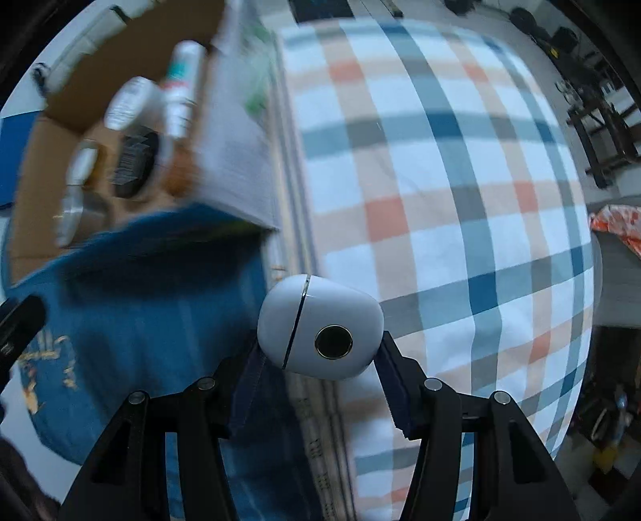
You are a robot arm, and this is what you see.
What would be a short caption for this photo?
Gripper holding a small white case over a table
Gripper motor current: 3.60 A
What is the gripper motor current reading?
3.60 A
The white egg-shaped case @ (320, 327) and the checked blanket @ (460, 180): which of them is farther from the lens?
checked blanket
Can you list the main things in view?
White rounded case, black gripper, checked cloth, blue cloth, cardboard box with small containers
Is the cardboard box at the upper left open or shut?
The cardboard box is open, with items visible inside.
